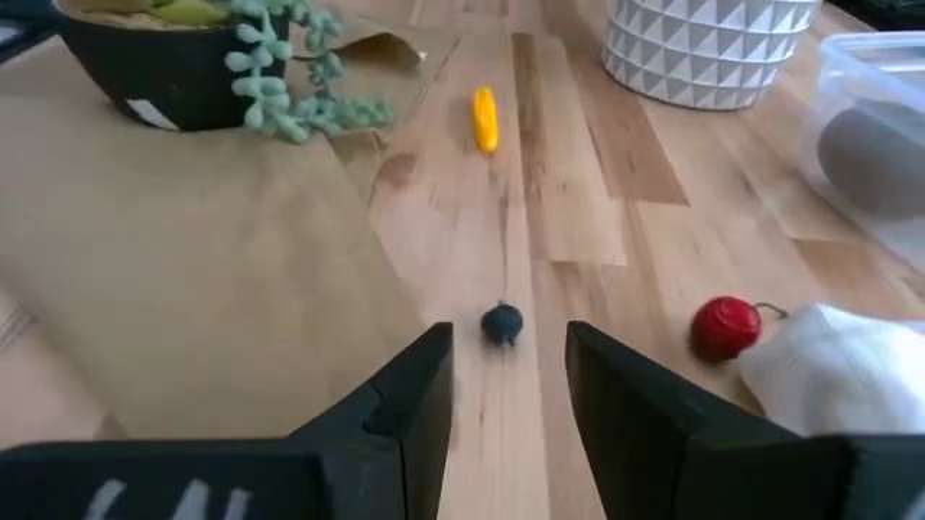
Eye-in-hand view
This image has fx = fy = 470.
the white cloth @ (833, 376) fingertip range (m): 0.09
